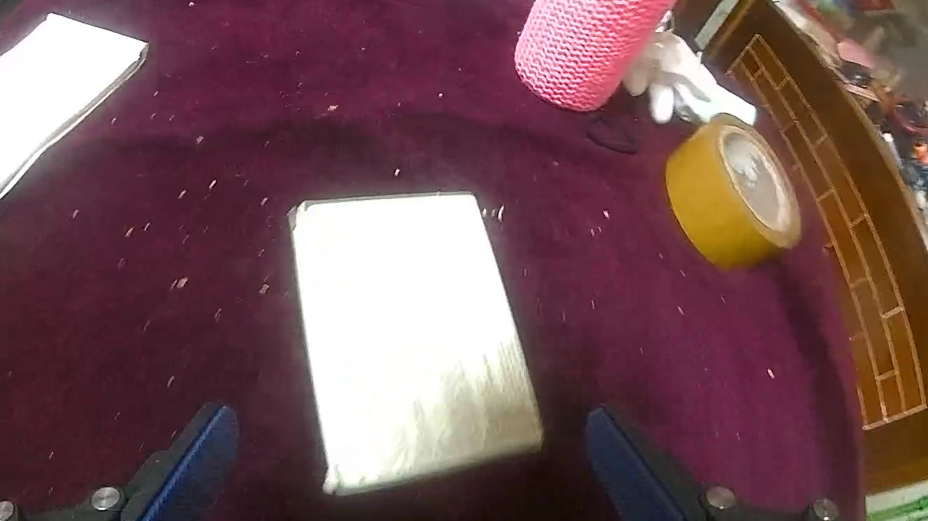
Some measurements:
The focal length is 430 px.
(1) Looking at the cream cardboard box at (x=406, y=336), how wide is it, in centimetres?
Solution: Roughly 7.5 centimetres.
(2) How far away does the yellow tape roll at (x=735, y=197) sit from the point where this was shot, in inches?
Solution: The depth is 8.3 inches.
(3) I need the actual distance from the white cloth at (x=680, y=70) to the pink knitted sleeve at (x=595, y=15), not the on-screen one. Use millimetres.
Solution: That's roughly 124 millimetres.
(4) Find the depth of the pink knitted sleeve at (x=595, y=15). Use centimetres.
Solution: Depth: 20.2 centimetres.
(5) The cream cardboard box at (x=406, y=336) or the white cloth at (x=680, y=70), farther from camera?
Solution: Farther: the white cloth
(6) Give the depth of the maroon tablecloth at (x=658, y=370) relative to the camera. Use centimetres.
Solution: 20.7 centimetres.
